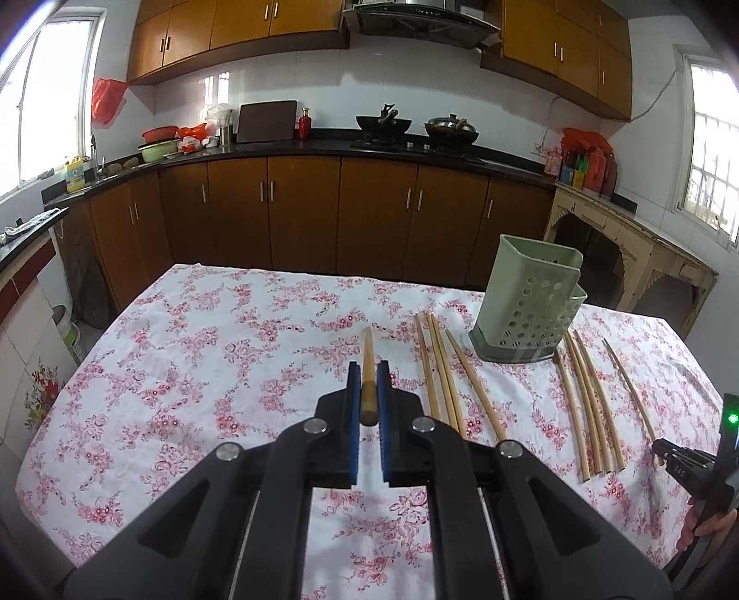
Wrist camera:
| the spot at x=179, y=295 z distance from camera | 0.377 m. |
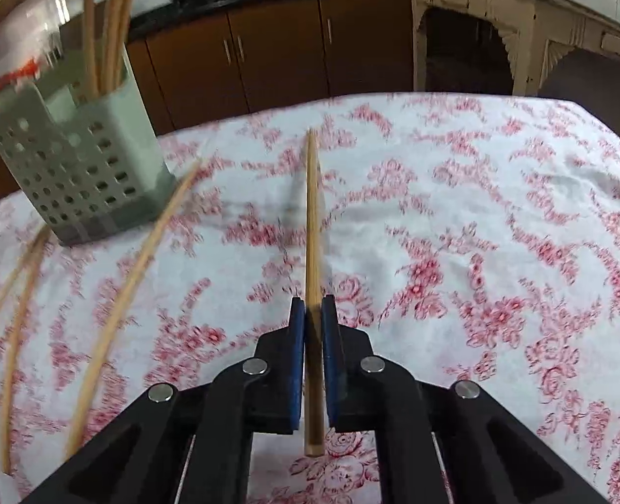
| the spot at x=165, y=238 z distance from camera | 0.205 m. |
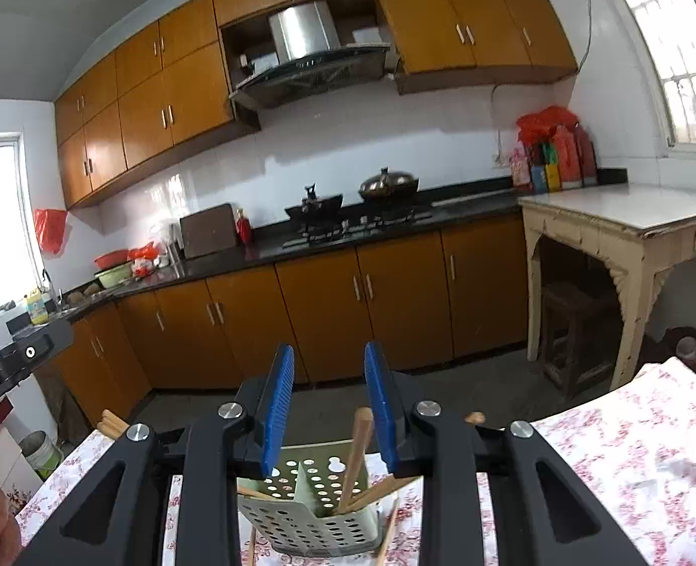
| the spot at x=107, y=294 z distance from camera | 1.571 m. |
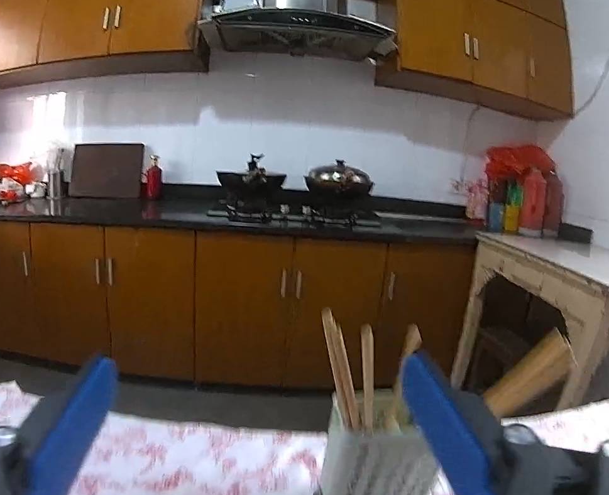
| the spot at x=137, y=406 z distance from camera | 1.377 m. |
